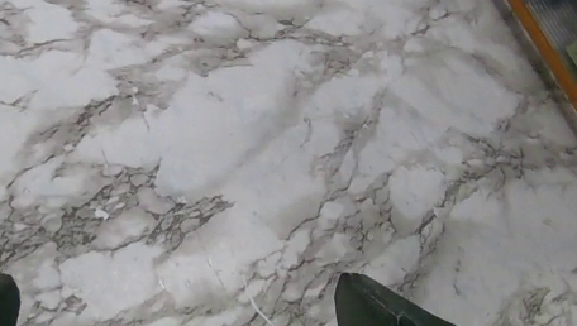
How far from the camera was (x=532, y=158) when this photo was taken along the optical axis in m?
0.57

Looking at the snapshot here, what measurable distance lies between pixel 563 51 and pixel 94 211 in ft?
1.83

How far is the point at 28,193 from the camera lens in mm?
304

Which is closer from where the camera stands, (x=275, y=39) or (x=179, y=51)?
(x=179, y=51)

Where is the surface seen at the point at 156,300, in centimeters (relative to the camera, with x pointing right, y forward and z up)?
(-8.0, 31.9, -8.3)

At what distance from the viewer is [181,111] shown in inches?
15.14

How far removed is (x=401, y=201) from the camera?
0.46m

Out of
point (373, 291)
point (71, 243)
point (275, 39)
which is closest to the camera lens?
point (373, 291)

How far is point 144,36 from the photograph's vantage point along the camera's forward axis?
39.5cm

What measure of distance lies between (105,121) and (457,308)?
30.4 cm

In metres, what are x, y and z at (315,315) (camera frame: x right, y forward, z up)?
(0.018, 0.373, -0.104)

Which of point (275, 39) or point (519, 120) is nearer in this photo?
point (275, 39)

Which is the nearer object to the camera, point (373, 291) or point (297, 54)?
point (373, 291)

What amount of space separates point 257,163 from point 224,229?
6.0cm

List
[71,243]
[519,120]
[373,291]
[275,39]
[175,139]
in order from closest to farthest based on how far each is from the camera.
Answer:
[373,291] → [71,243] → [175,139] → [275,39] → [519,120]

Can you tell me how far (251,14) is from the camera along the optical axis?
1.503ft

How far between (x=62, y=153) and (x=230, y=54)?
0.523 feet

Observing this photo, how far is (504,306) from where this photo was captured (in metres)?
0.47

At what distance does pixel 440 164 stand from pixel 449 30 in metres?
0.16

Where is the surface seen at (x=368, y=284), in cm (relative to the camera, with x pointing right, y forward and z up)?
(1.9, 13.5, -3.0)

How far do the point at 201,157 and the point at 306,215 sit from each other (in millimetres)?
88

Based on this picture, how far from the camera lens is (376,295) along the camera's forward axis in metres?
0.13

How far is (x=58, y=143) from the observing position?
0.33 m
